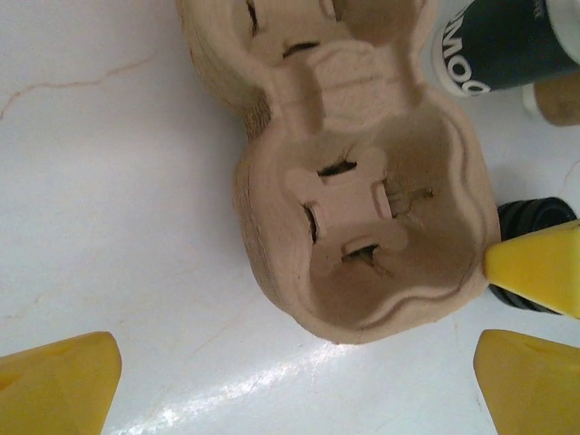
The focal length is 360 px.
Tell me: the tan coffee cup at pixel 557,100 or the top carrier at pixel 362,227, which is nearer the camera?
the top carrier
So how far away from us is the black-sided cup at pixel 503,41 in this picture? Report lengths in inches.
8.7 in
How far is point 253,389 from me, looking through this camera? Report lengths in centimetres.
22.6 cm
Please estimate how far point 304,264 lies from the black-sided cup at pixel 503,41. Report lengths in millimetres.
197 mm
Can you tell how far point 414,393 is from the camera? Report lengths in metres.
0.277 m
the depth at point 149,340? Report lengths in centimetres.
20.2 cm
